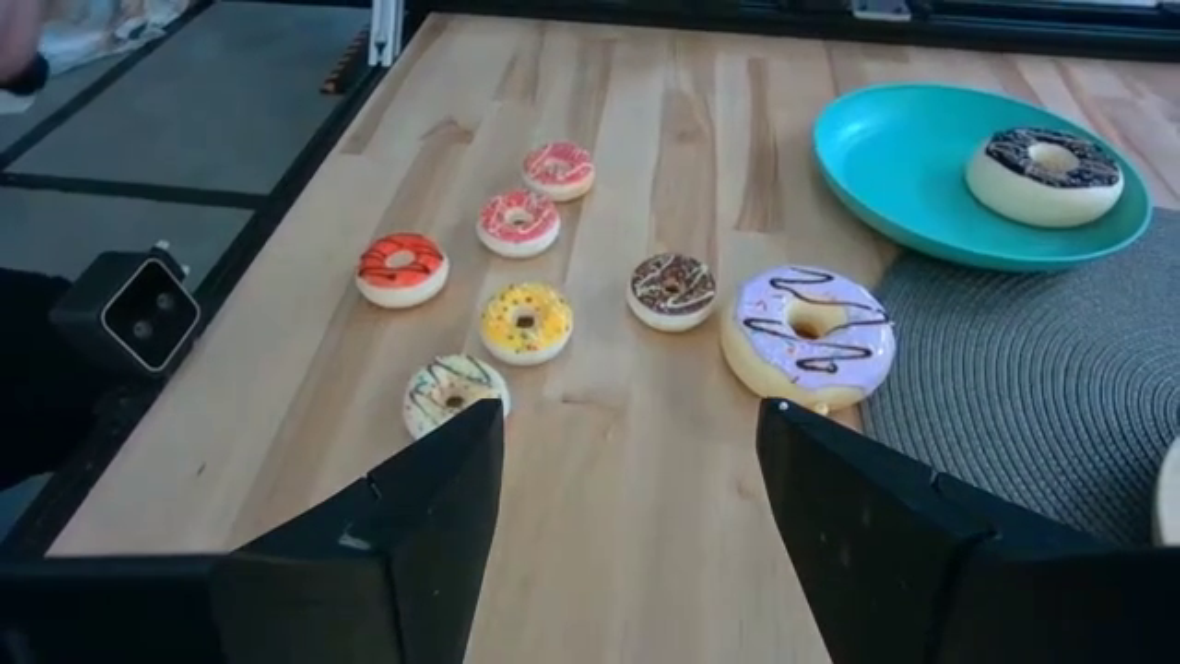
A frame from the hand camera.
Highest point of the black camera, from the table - 5 cm.
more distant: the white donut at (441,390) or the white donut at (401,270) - The white donut at (401,270).
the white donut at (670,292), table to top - 2 cm.
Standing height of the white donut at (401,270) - 2 cm.
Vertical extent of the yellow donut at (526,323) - 2 cm.
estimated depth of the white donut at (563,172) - 39 cm.
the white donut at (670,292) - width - 5 cm.
